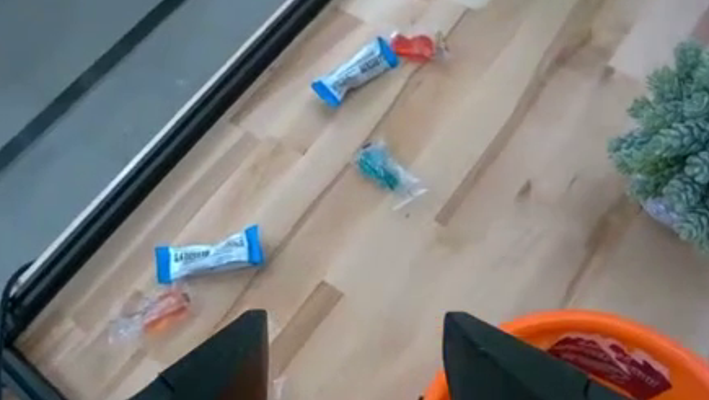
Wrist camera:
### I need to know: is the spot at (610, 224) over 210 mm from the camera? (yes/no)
Yes.

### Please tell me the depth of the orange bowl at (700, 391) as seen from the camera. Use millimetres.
Approx. 263 mm.

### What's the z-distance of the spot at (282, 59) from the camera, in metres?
Approx. 0.544 m.

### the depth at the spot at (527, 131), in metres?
Approx. 0.486 m.

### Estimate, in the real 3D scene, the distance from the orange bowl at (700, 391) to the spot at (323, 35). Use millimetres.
Approx. 440 mm.

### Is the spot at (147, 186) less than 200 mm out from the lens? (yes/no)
No.

